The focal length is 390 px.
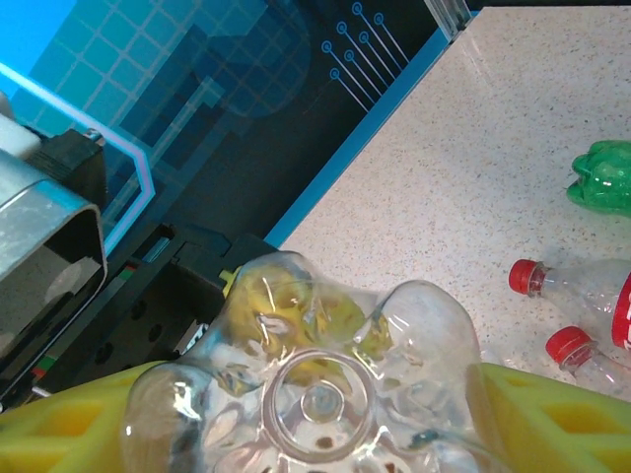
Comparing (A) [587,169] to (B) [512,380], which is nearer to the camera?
(B) [512,380]

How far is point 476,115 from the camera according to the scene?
0.50 meters

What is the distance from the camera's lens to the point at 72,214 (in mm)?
74

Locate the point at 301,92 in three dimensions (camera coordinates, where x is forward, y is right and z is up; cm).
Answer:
(62.0, -2.5, 23.9)

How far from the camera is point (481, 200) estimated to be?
435 millimetres

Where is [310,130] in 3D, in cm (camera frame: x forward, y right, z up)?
(65.8, -1.2, 18.7)

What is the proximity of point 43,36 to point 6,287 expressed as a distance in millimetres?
537

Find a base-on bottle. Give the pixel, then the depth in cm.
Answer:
(315, 394), 6.5 cm

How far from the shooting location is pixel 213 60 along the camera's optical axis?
1.793 feet

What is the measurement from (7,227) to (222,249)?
75 millimetres

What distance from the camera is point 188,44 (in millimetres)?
525

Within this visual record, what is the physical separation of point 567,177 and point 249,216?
1.581 feet

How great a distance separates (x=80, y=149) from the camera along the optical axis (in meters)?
0.08

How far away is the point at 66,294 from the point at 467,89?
0.56m

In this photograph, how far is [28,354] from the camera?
113 millimetres

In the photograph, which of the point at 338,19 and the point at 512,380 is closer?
the point at 512,380

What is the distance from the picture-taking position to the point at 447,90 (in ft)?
1.84

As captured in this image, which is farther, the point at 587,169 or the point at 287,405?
the point at 587,169
